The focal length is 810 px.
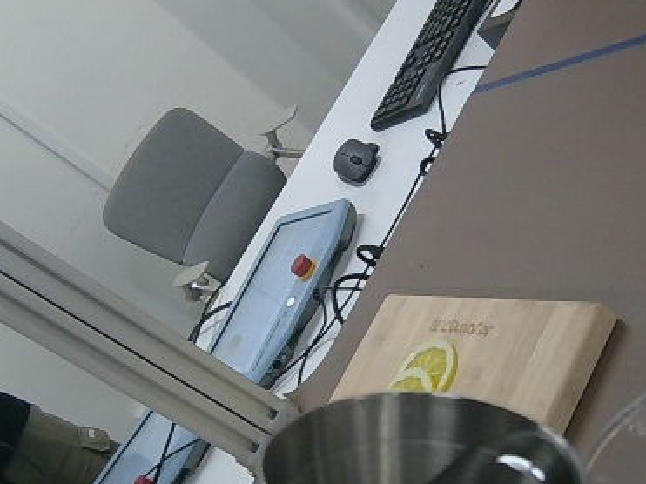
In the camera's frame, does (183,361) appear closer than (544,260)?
No

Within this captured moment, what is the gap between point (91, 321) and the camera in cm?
62.0

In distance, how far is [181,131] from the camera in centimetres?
240.8

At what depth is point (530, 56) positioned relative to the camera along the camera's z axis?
77.8 centimetres

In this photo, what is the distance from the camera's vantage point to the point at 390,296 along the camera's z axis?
26.54 inches

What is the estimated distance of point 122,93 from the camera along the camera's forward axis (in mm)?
2683

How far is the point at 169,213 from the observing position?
2.323 metres

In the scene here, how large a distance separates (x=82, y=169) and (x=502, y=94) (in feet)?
6.709

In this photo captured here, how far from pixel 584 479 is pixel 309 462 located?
0.067 m

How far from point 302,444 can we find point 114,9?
8.858ft

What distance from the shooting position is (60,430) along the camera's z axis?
64.45 inches

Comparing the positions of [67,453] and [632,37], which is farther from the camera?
[67,453]

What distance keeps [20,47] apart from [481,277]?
2.278 meters

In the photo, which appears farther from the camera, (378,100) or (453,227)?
(378,100)

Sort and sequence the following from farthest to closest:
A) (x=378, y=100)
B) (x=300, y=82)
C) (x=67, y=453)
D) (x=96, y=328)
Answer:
(x=300, y=82)
(x=67, y=453)
(x=378, y=100)
(x=96, y=328)

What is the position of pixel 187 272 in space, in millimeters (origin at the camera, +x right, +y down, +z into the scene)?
(-366, 83, 2197)

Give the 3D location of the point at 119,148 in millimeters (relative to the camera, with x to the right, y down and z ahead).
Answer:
(-654, -297, 2660)

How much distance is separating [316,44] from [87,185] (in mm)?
952

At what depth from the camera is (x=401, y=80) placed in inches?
50.55

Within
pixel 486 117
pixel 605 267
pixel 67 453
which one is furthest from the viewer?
pixel 67 453

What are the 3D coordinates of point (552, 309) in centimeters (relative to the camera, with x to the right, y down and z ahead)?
(14.4, 4.2, 50.1)

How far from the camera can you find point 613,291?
1.614 feet

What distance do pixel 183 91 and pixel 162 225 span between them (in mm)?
665
